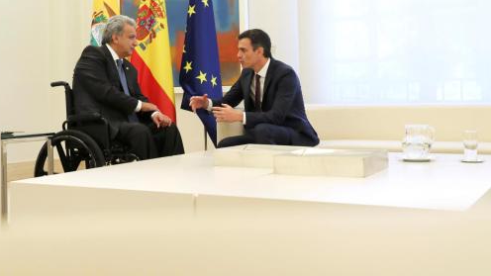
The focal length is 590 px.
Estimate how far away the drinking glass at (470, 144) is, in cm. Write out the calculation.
Edges: (470, 130), (470, 161)
Physical size ~ 12.2 cm
Size in the image = 161 - 130 = 31 px
Distance from the camera = focal length * physical size / size in the image = 590 * 12.2 / 31 = 232.2 cm
